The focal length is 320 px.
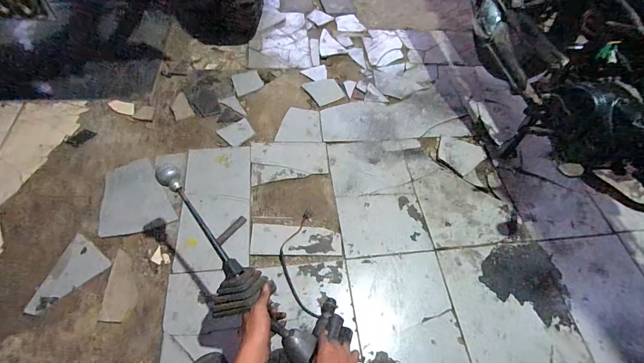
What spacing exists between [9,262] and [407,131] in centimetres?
113.3

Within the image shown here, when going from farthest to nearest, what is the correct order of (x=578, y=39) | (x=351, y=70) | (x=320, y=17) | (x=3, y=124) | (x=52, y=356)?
1. (x=320, y=17)
2. (x=351, y=70)
3. (x=3, y=124)
4. (x=578, y=39)
5. (x=52, y=356)

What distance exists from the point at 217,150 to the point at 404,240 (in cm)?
61.4

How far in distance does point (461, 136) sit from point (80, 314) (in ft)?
3.828

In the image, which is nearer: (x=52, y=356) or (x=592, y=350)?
(x=52, y=356)

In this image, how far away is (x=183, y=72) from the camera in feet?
3.773

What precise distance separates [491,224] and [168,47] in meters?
1.245

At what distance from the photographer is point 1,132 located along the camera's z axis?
917 mm

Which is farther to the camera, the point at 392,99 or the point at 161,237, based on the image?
the point at 392,99

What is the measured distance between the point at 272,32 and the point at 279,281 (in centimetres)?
98.8

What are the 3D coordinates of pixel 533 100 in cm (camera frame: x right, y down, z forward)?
(56.3, -21.6, 86.5)

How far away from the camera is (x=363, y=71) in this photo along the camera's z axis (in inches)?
49.48

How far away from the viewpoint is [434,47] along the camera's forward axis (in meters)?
1.336

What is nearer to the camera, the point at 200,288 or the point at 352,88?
the point at 200,288

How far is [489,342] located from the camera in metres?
0.757

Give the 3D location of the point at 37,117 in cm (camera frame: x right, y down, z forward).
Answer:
(-85.0, -19.1, 96.8)

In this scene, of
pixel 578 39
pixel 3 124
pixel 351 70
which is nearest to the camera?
pixel 578 39

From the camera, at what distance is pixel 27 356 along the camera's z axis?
2.157 ft

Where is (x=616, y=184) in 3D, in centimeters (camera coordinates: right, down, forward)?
(94.6, 1.0, 104.2)

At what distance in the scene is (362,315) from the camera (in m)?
0.772

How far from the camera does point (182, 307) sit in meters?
0.751

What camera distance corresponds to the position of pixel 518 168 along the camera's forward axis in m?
1.042

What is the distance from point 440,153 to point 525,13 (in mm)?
484
